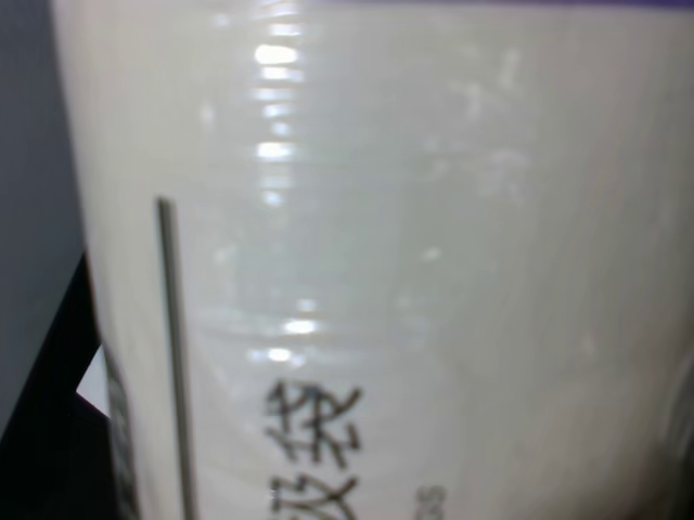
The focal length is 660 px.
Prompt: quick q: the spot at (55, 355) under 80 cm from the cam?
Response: Yes.

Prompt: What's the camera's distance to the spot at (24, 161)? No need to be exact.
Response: Approximately 50 cm.

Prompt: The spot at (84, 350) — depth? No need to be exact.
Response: Roughly 48 cm.

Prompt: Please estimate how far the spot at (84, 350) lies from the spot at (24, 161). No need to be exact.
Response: My estimate is 15 cm.

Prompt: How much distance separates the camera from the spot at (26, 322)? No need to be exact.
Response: Depth: 51 cm.

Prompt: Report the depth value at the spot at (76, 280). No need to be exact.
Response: Its depth is about 51 cm.

